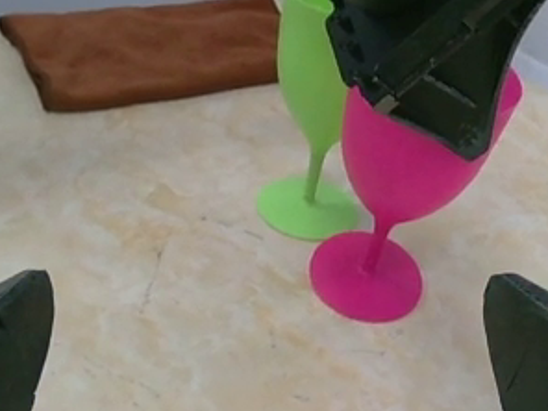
How much distance separates the camera from the surface at (473, 41)? Give it in cm. Answer in JSON.
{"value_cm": 28.9}
Depth of the surface at (348, 300) from the viewer? Give it in cm. Answer in JSON.
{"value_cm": 45.9}
Distance between the surface at (165, 402) and the surface at (156, 71) please
Give it in cm. Answer in JSON.
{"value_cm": 34.8}
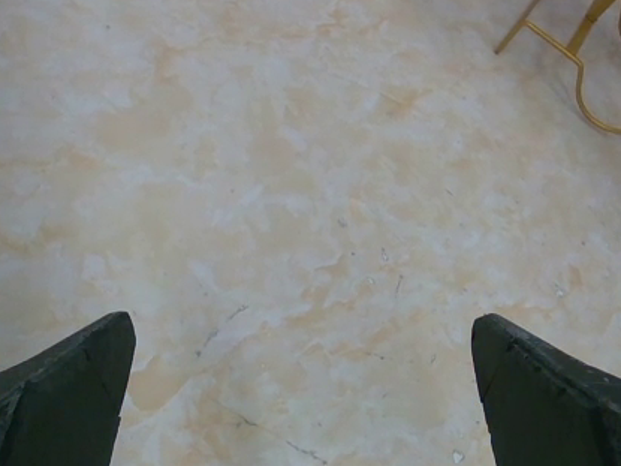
How much distance separates the camera from the surface at (93, 444)? Give it in cm. Answer in JSON.
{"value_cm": 12.1}
Depth of the surface at (195, 126) from the viewer? Give it in cm. Answer in JSON.
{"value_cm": 42.2}
Distance between the surface at (505, 222) and the surface at (195, 126) please
Give it in cm. Answer in JSON.
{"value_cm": 26.0}
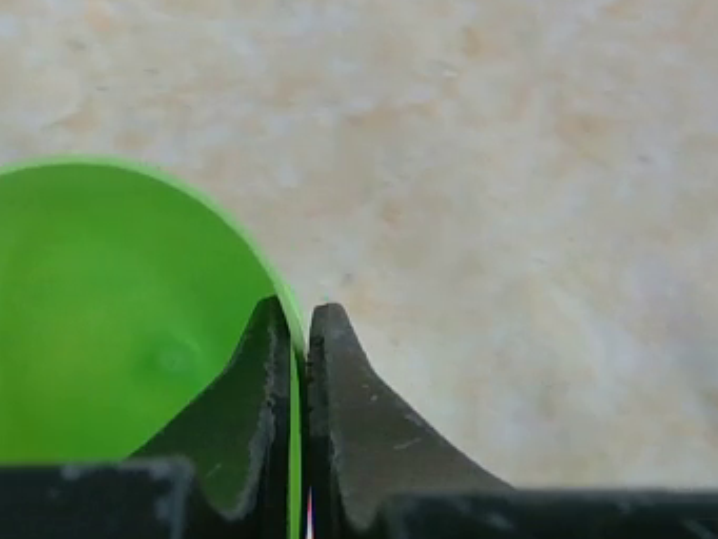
How much distance separates the camera from the surface at (333, 74)? Give it in cm. Answer in JSON.
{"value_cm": 41.2}
Depth of the surface at (483, 89) from the viewer? Give it in cm. Answer in JSON.
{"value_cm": 44.3}
Distance between the surface at (483, 89) and the surface at (251, 140) please
Give it in cm. Answer in JSON.
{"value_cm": 13.4}
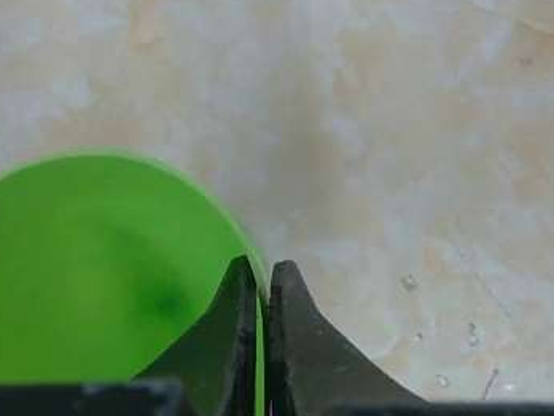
How much distance separates the camera from the surface at (32, 69)? Give it in cm. Answer in JSON.
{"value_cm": 29.0}
Depth of the surface at (26, 120) from the viewer? Give it in cm. Answer in JSON.
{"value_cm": 28.8}
Distance between the surface at (32, 69) and the surface at (335, 308) please
Give it in cm. Answer in JSON.
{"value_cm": 18.1}
